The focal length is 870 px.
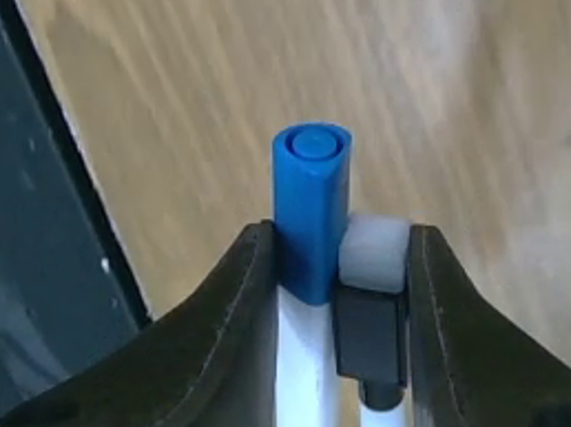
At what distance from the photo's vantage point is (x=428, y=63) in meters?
0.234

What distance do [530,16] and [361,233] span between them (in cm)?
10.5

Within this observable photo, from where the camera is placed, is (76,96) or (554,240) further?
(76,96)

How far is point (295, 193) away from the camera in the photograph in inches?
5.30

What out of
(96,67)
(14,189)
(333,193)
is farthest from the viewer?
(14,189)

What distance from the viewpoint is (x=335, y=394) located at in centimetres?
16.6

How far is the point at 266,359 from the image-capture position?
123mm

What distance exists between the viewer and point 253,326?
11.1 cm

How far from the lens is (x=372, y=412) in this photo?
0.168 m

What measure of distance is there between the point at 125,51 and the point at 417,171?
9.6 centimetres

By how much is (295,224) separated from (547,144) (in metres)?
0.118

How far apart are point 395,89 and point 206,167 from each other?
68 millimetres

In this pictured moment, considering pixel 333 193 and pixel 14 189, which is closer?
pixel 333 193

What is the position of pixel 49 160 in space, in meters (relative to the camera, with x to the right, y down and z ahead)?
(-0.078, -0.018, 0.299)

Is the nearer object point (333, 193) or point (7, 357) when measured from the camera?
point (333, 193)

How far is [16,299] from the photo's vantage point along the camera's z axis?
1.097ft

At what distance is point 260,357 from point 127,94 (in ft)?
0.574

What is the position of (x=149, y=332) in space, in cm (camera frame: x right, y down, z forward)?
(-1.5, 1.3, 10.2)

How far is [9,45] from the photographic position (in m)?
0.285

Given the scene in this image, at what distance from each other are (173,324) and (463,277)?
0.130ft

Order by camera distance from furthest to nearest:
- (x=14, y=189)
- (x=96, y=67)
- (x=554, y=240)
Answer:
(x=14, y=189)
(x=96, y=67)
(x=554, y=240)

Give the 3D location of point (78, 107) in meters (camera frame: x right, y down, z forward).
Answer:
(-0.065, -0.034, 0.284)

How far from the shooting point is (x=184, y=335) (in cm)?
10.0
